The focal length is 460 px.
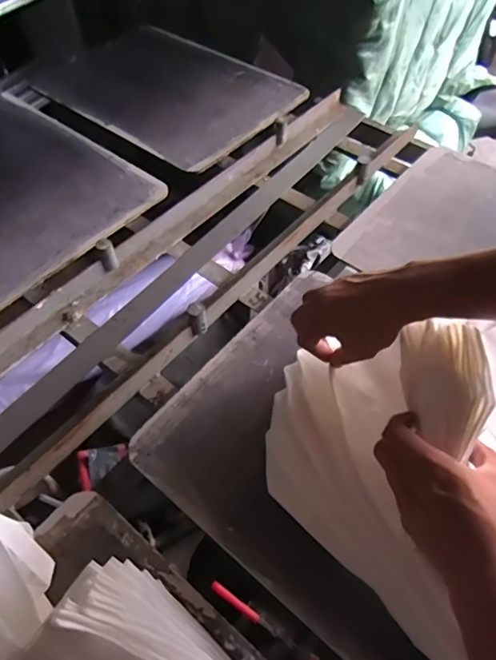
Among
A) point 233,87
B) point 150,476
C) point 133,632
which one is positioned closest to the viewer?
point 133,632

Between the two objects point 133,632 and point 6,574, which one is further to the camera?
point 6,574

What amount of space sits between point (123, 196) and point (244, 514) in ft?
1.97

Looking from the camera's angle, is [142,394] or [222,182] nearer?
[142,394]

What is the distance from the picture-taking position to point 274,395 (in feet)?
1.92

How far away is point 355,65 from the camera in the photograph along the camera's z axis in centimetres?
117.6

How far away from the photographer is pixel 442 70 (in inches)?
60.63

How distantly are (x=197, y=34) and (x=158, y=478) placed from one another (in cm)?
155.9

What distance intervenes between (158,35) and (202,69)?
0.748 feet

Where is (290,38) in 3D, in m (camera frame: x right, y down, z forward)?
(0.116, -0.805, 1.273)

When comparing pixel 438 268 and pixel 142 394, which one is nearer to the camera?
pixel 438 268

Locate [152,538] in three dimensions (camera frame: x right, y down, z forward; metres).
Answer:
(-0.209, 0.457, 1.007)

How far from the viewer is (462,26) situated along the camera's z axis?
146.9 cm

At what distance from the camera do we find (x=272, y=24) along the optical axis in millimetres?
1275

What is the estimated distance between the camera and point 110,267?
2.456 feet

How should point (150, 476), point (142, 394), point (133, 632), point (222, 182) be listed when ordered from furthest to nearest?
point (222, 182), point (142, 394), point (150, 476), point (133, 632)

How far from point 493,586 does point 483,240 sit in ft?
2.11

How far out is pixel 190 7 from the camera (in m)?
1.49

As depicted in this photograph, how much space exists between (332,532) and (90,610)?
0.25 m

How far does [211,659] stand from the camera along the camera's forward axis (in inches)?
15.21

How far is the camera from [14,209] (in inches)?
32.72

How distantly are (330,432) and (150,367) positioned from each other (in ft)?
0.86

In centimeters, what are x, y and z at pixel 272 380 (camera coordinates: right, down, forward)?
(3.3, 6.8, 62.0)
